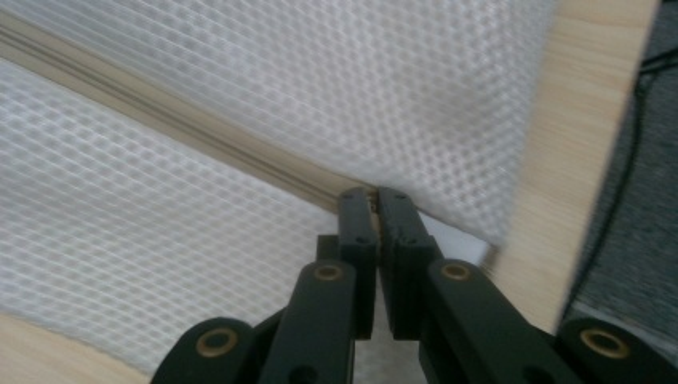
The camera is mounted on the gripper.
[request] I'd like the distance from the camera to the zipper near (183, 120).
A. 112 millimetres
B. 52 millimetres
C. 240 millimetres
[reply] A.
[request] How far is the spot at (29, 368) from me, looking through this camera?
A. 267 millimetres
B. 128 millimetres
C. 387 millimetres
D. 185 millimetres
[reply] B.
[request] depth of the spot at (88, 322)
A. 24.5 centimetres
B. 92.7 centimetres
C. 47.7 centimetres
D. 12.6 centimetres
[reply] D.
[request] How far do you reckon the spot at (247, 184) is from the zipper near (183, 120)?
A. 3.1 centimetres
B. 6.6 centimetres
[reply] A.
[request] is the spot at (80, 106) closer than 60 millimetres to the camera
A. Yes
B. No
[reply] B.
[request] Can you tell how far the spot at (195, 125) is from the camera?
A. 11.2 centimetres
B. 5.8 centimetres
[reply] A.
